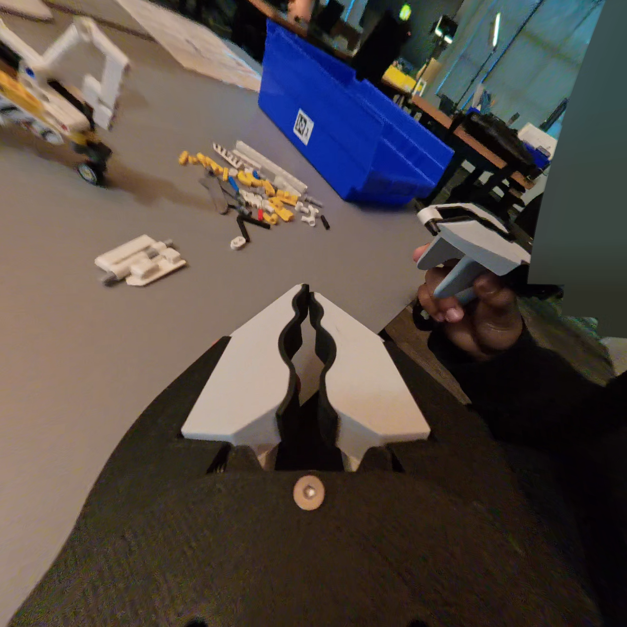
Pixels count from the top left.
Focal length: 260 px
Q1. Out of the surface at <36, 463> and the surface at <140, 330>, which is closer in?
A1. the surface at <36, 463>

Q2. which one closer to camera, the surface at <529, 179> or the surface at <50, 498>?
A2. the surface at <50, 498>

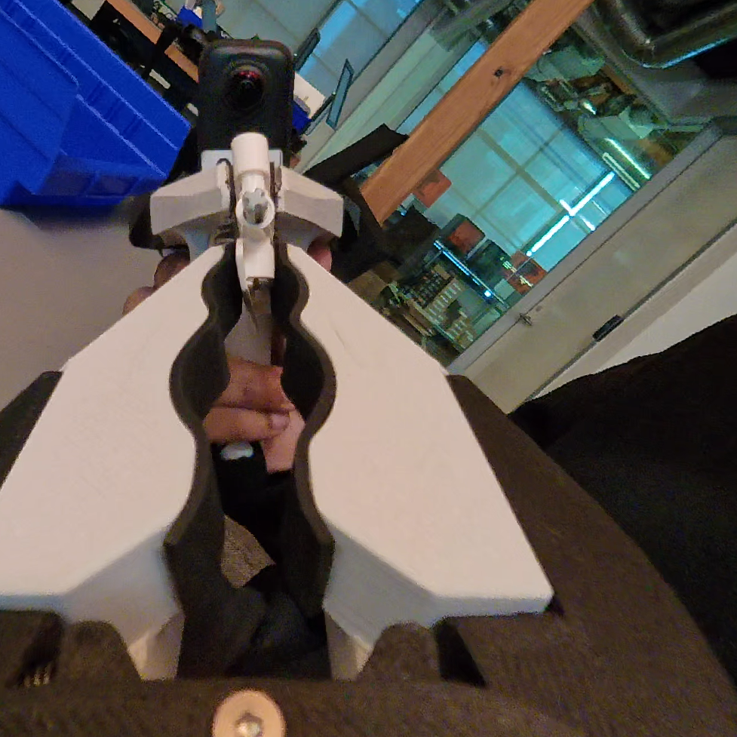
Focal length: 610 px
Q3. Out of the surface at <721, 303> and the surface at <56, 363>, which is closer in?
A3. the surface at <56, 363>

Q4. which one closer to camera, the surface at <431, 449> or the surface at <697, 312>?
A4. the surface at <431, 449>

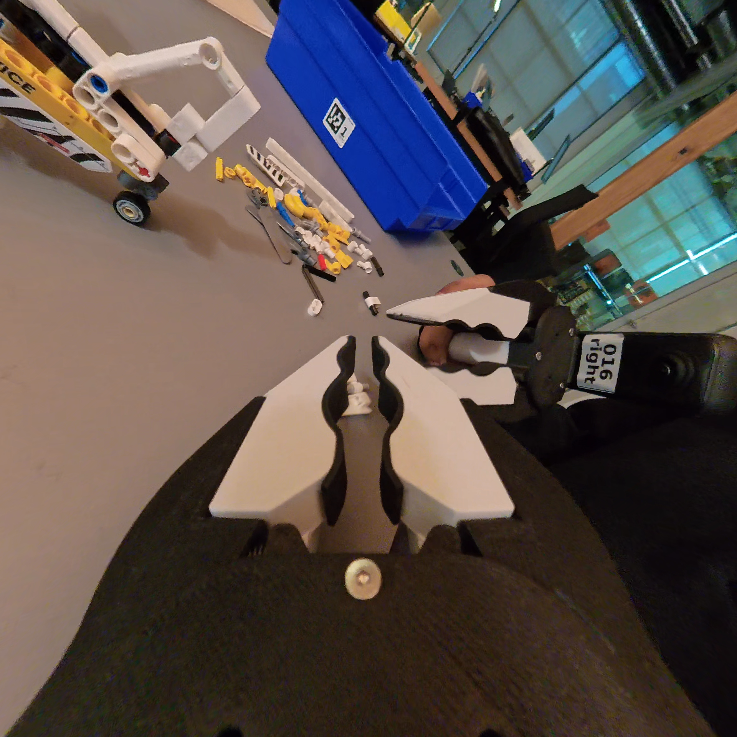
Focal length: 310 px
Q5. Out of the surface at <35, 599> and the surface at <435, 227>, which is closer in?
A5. the surface at <35, 599>

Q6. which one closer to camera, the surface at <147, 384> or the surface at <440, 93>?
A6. the surface at <147, 384>

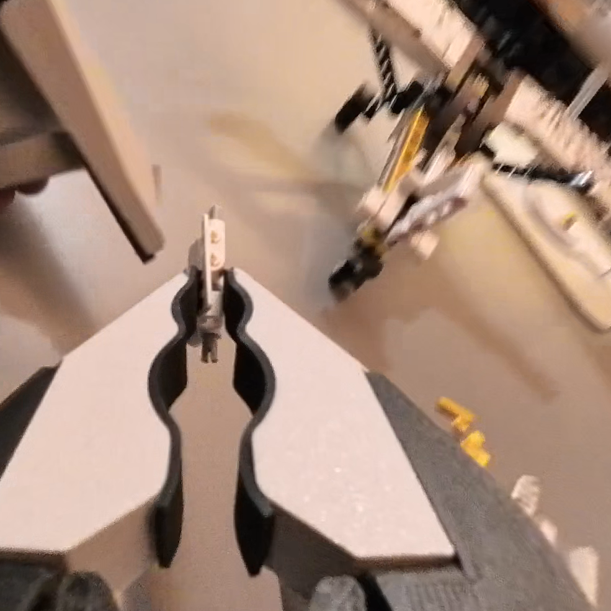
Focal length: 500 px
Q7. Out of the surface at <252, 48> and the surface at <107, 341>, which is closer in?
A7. the surface at <107, 341>

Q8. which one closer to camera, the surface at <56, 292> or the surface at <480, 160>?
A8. the surface at <56, 292>

